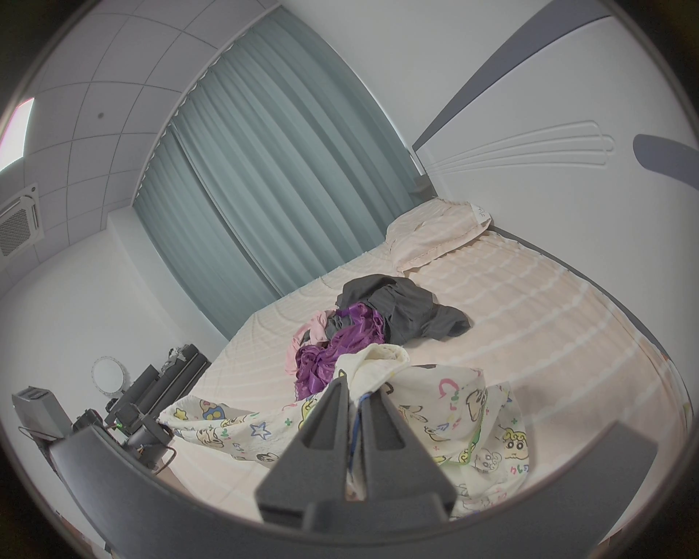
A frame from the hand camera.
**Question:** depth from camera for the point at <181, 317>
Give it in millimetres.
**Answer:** 2136

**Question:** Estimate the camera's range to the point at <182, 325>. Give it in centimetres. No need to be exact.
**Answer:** 211

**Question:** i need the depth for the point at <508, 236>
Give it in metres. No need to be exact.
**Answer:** 0.48

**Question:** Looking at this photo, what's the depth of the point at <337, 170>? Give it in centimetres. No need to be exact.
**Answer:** 137

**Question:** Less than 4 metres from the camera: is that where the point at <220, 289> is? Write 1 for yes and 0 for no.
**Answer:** 1

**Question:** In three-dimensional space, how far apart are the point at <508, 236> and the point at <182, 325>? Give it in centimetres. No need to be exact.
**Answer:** 342

